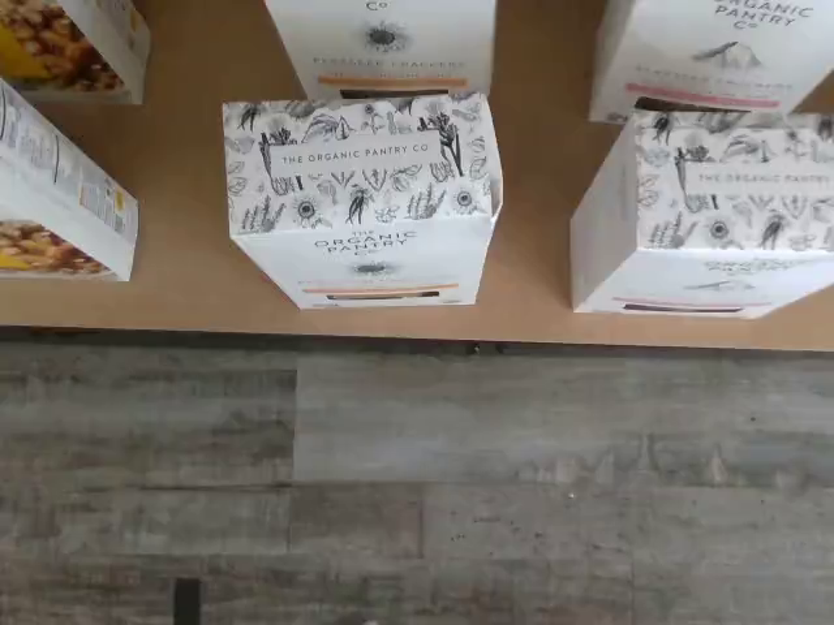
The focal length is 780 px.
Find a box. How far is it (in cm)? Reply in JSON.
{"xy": [366, 202], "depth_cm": 35.0}
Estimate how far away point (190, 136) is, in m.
0.552
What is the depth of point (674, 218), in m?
0.350
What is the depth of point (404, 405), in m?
0.591
